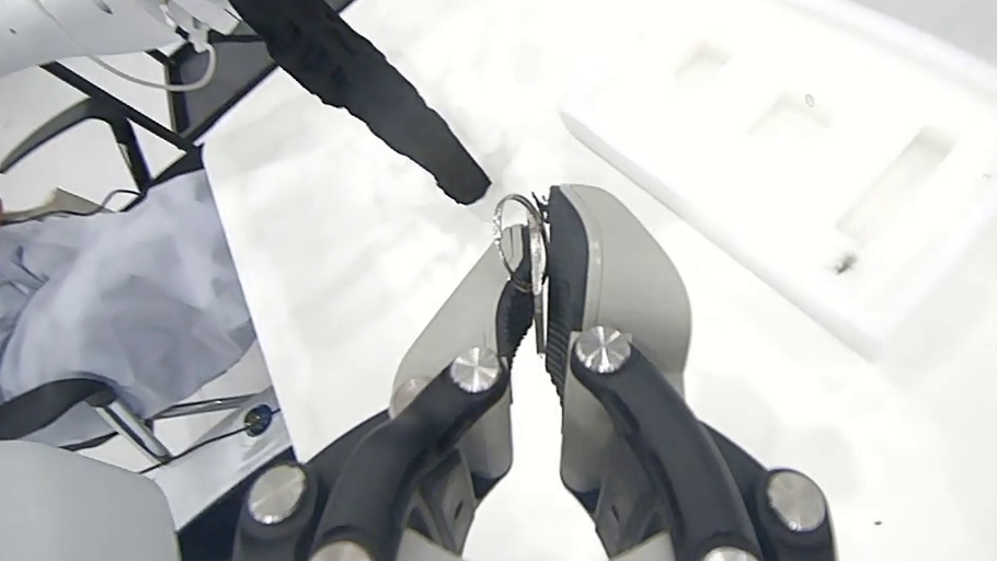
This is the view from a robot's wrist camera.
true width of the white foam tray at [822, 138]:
11.3 inches
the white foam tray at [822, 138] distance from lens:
14.5 inches
